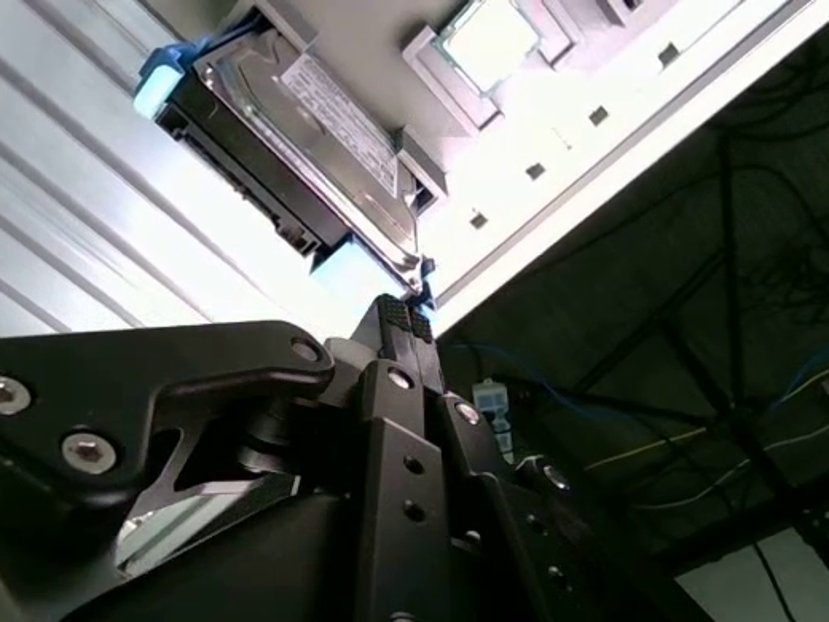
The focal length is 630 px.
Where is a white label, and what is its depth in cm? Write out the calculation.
Pixel: (345, 120)
Edges: (292, 65), (396, 170)
Size in the image = √((396 - 292)² + (170 - 65)²) = 148 px
Real size ≈ 6.1 cm
Distance from the camera = focal length · real size / size in the image = 630 · 6.1 / 148 = 26.0 cm
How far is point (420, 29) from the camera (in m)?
0.30
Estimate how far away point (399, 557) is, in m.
0.08
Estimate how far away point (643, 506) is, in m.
1.56
